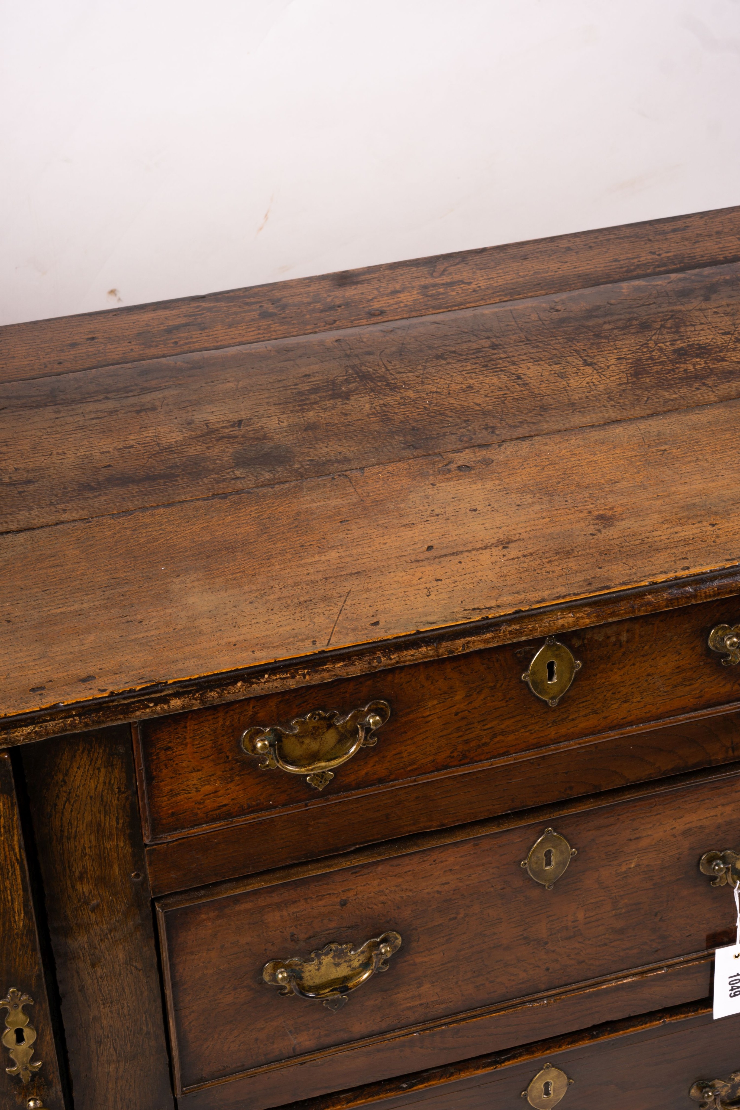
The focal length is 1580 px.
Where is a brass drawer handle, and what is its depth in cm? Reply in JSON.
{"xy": [315, 741], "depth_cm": 104.5}
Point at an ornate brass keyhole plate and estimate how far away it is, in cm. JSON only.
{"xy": [551, 672], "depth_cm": 107.8}
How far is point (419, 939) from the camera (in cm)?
115.2
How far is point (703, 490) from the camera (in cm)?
110.3
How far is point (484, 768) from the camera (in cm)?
111.2
